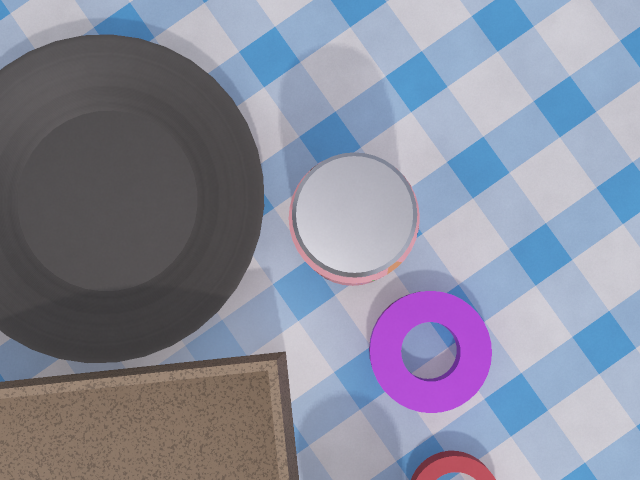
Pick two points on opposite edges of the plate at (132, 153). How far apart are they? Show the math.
Real size ≈ 17.6 cm
Edge pixels: (132, 37), (132, 358)
Size in the image = 358 - 37 = 321 px
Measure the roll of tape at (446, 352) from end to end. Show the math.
Real size ≈ 6.6 cm
Edge pixels: (369, 352), (491, 352)
Size in the image = 491 - 369 = 122 px
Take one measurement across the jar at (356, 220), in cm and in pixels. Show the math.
Real size ≈ 5.8 cm
Edge pixels: (308, 172), (399, 263)
Size in the image = √((399 - 308)² + (263 - 172)²) = 129 px
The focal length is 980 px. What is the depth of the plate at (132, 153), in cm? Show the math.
Depth = focal length × real size / size in the image = 980 × 17.6 / 321 = 53.7 cm
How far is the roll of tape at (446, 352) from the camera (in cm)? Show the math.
Depth = focal length × real size / size in the image = 980 × 6.6 / 122 = 53.0 cm
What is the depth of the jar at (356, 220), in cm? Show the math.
Depth = focal length × real size / size in the image = 980 × 5.8 / 129 = 44.1 cm
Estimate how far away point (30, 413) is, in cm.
54.8
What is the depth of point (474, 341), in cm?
52.8
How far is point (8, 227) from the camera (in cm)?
55.0
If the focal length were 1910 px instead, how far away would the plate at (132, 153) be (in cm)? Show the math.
Depth = focal length × real size / size in the image = 1910 × 17.6 / 321 = 104.7 cm
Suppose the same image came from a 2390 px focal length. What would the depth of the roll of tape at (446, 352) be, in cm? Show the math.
Depth = focal length × real size / size in the image = 2390 × 6.6 / 122 = 129.3 cm
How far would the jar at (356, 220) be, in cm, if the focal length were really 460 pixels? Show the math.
Depth = focal length × real size / size in the image = 460 × 5.8 / 129 = 20.7 cm
